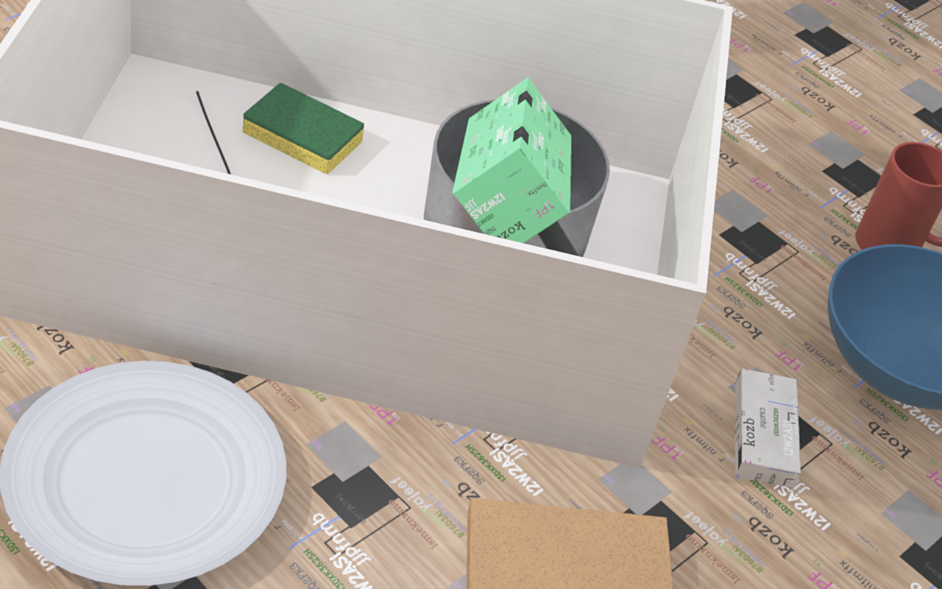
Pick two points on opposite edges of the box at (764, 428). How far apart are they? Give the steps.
Physical span ≈ 5.8 cm
Opposite edges: (735, 428), (798, 428)
Apparent span = 798 - 735 = 63 px
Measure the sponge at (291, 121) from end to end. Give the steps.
Physical span ≈ 11.0 cm
Opposite edges: (255, 104), (351, 151)
Apparent span = sqrt((351 - 255)^2 + (151 - 104)^2) = 107 px
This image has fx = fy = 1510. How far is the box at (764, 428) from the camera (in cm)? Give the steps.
Distance from the camera = focal length * physical span / apparent span = 1510 * 5.8 / 63 = 139.0 cm
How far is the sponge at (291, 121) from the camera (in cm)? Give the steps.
Distance from the camera = focal length * physical span / apparent span = 1510 * 11.0 / 107 = 155.2 cm
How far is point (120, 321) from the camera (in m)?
1.300
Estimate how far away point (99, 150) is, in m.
1.166
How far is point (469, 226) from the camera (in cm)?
139.9
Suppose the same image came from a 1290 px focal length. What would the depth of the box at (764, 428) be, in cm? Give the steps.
Distance from the camera = focal length * physical span / apparent span = 1290 * 5.8 / 63 = 118.8 cm
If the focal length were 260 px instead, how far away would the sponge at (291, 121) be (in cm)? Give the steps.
Distance from the camera = focal length * physical span / apparent span = 260 * 11.0 / 107 = 26.7 cm
